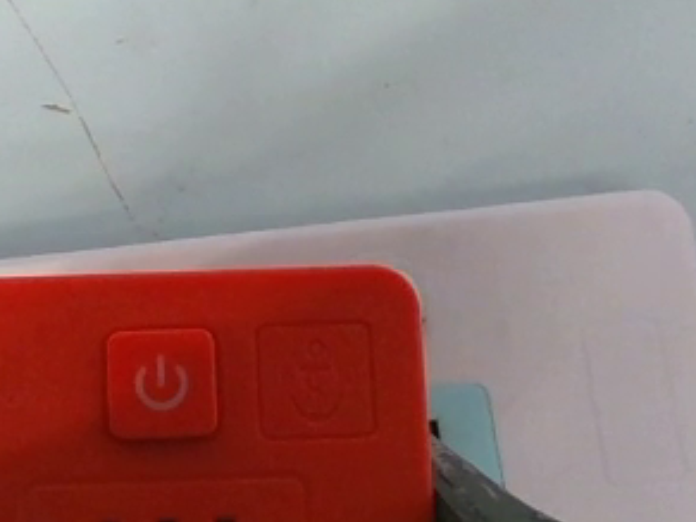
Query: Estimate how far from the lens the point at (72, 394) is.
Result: ~10.7 cm
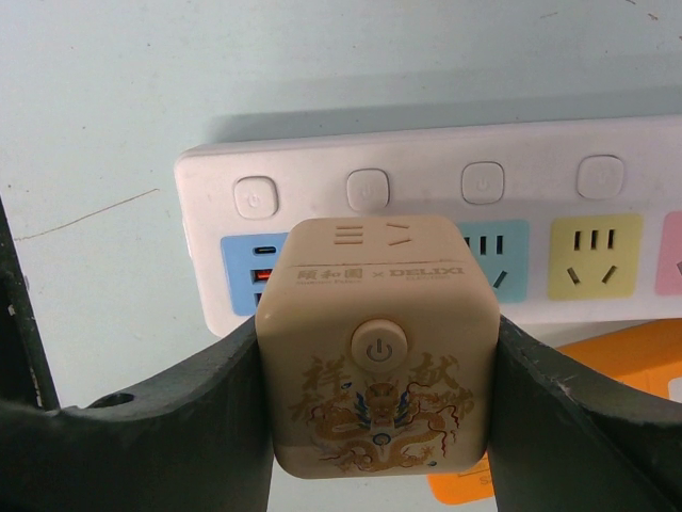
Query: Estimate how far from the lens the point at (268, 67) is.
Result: ~18.7 cm
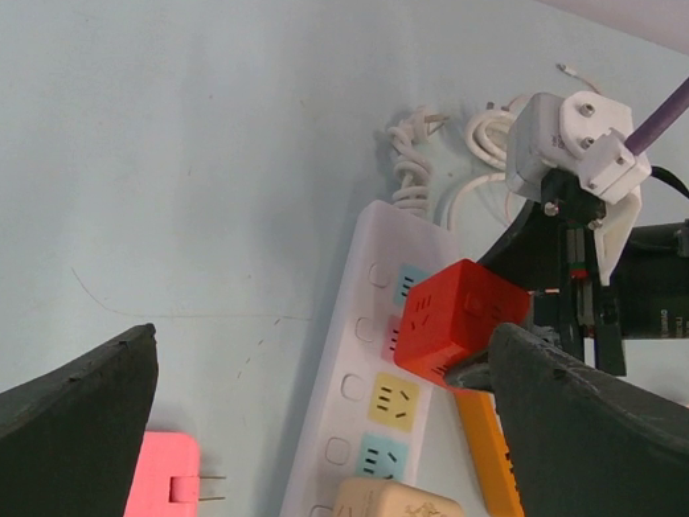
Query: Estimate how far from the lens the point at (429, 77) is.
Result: ~54.1 cm
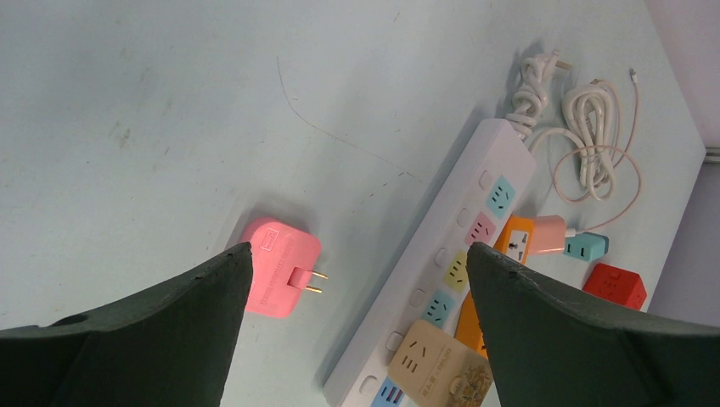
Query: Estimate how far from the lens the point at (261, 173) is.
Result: ~25.3 cm
